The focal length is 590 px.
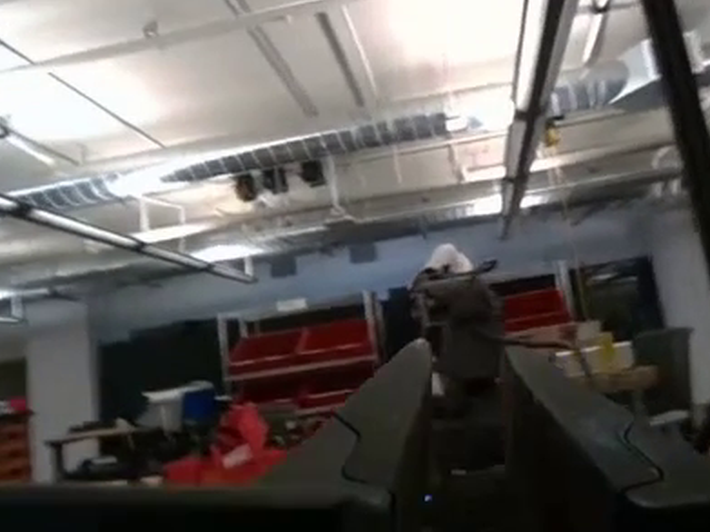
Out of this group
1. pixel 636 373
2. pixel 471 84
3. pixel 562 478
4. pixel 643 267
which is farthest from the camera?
pixel 643 267

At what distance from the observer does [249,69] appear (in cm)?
373.6

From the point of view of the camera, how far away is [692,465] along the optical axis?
6.0cm

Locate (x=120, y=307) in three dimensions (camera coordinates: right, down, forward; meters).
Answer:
(-2.130, 0.387, 5.657)

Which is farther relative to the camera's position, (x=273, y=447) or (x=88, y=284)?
(x=88, y=284)

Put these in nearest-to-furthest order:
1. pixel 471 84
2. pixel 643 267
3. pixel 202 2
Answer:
1. pixel 202 2
2. pixel 471 84
3. pixel 643 267

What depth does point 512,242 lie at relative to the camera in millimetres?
5263

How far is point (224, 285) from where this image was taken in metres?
5.553

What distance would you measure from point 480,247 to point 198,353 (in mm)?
2663

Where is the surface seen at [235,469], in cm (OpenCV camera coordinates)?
(-52.0, 89.7, 264.7)

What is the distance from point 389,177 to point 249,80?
1.703m

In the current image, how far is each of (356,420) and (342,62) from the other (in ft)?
12.716

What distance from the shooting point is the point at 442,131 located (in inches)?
166.01

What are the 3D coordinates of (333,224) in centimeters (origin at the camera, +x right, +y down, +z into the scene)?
(-18.0, -37.3, 534.9)

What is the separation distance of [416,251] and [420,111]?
156.1 centimetres

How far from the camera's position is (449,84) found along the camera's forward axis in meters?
4.005

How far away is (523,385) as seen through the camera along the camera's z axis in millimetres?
87

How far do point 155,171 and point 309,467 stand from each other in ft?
15.402

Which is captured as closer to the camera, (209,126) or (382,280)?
(209,126)

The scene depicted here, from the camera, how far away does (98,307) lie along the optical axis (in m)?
5.693

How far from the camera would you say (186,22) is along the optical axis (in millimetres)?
3332

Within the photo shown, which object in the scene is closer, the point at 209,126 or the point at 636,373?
the point at 636,373

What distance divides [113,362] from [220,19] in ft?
10.922
